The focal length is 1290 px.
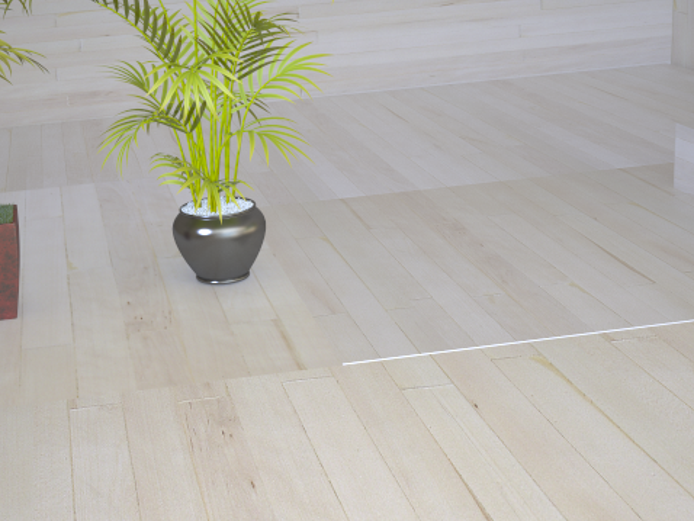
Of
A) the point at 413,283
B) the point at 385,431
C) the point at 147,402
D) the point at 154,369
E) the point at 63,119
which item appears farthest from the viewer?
the point at 63,119

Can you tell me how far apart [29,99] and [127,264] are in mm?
3922

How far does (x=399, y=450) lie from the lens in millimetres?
2485

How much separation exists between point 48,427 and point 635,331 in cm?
136

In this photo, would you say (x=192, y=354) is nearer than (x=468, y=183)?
Yes

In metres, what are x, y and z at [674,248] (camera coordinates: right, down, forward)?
(1.12, -0.04, 4.52)

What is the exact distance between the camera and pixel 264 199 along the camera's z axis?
5.45m

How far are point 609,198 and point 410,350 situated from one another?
179 centimetres

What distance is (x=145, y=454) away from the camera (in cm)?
251

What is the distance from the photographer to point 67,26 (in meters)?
7.28

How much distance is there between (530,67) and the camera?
8.00 metres

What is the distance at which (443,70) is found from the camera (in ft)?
25.8

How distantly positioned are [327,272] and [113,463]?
204 cm

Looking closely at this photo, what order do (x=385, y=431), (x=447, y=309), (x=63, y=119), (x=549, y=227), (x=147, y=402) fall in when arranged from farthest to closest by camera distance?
(x=63, y=119), (x=549, y=227), (x=447, y=309), (x=147, y=402), (x=385, y=431)

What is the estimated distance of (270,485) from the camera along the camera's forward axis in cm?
237

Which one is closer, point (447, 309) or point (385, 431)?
point (385, 431)

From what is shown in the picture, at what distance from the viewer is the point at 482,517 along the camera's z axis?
2226 millimetres

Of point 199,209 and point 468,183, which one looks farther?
point 468,183

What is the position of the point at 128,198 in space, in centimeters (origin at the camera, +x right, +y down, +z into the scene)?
(-77, -22, 451)

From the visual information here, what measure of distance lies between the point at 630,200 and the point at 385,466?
9.74 feet

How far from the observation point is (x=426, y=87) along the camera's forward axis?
783cm

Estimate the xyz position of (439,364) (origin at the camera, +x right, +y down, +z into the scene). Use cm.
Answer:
(20, 23, 289)

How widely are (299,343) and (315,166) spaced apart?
300cm
